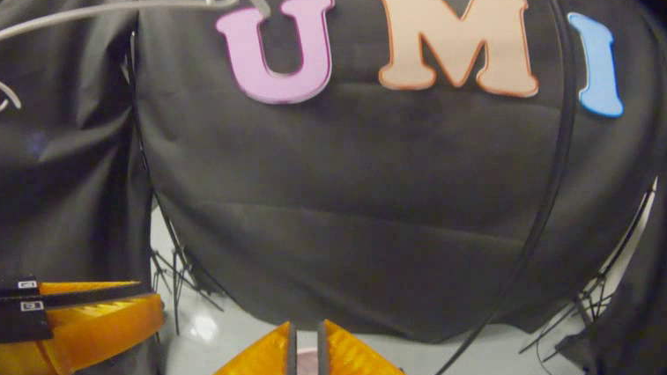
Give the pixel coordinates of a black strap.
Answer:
[557, 179]

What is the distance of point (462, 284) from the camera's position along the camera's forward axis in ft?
2.35

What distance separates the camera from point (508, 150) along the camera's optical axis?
0.53 meters

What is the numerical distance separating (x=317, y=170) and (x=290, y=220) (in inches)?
7.28

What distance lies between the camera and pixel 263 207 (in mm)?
750

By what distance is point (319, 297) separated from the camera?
84.8 centimetres

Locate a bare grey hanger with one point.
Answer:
[117, 6]

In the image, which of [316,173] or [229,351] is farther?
[229,351]

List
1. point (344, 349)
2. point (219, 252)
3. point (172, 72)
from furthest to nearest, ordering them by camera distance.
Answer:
point (219, 252) → point (172, 72) → point (344, 349)

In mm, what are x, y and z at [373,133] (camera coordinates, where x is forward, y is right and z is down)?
(603, 88, -136)

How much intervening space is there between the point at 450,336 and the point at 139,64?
1.50 meters

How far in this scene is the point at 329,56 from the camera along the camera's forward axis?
1.790 ft

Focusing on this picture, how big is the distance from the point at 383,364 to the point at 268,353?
49 millimetres

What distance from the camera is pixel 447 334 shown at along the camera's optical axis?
0.83 meters

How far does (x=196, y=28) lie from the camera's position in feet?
1.88

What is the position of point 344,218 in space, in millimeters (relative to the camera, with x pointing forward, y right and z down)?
(711, 28, 90)

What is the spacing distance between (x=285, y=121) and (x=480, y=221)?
0.55 metres

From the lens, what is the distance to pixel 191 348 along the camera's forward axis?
87.3cm

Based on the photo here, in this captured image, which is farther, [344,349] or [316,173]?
[316,173]
